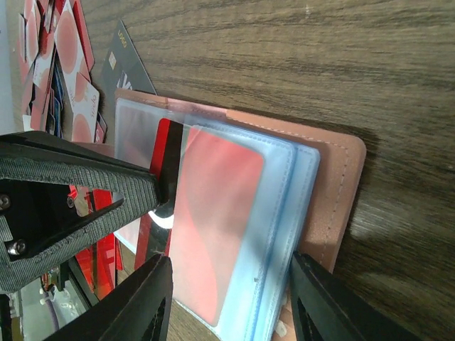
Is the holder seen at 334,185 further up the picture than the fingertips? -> yes
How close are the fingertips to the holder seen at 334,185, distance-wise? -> 0.045 meters
